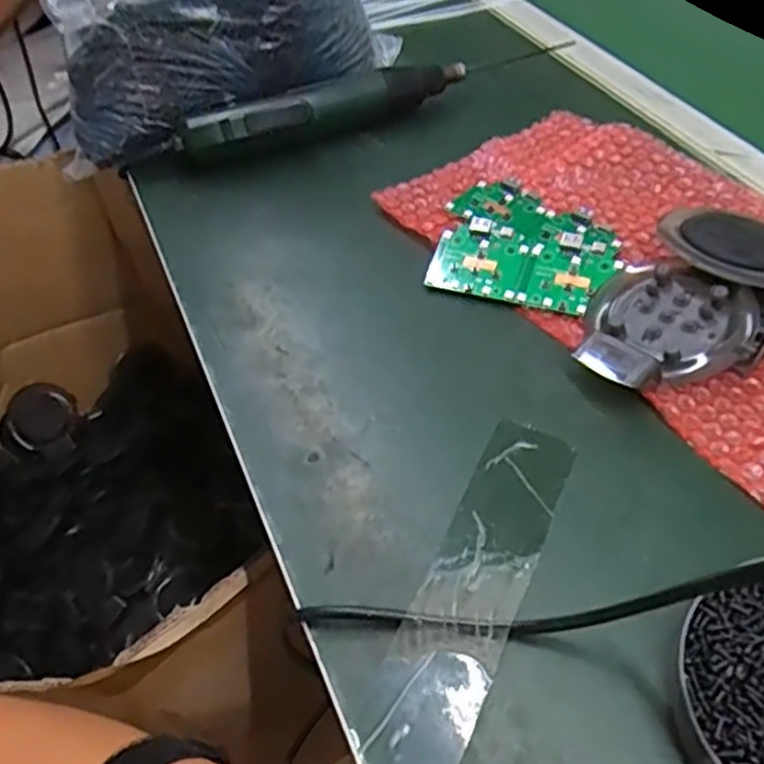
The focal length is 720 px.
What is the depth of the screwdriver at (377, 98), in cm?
59.5
